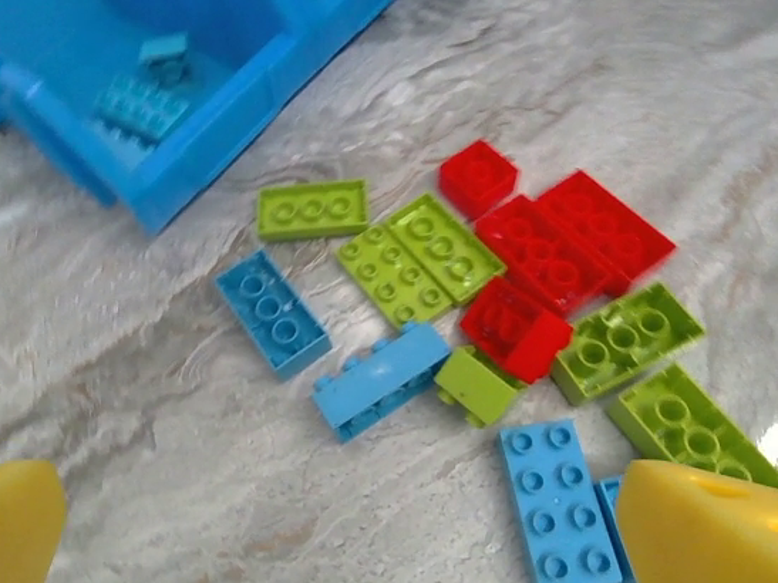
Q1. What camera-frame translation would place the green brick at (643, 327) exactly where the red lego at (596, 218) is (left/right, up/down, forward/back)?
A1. Left: 0.5 inches, then up: 2.1 inches, then forward: 0.8 inches

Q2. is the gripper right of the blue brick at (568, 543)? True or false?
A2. False

